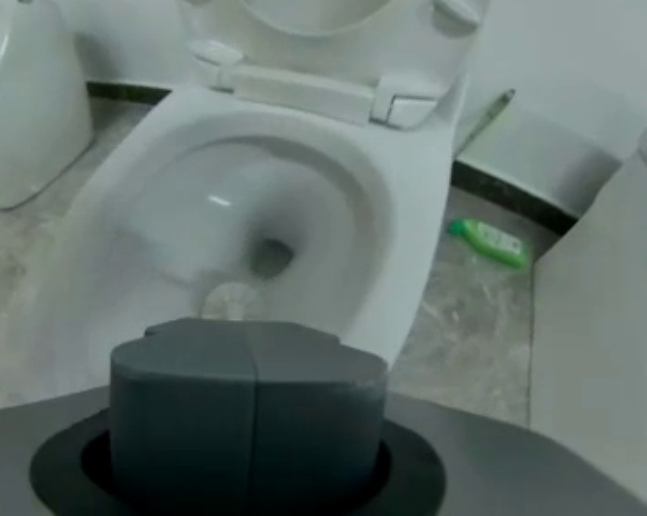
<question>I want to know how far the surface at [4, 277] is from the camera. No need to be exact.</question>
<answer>18 in</answer>
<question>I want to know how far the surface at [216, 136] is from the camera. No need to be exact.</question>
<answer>12 in</answer>
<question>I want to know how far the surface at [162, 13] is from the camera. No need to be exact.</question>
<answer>21 in</answer>
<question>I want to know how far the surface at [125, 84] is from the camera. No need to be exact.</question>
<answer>31 in</answer>
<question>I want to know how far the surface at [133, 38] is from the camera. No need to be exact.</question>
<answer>24 in</answer>
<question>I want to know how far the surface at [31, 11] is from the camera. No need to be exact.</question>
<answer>11 in</answer>
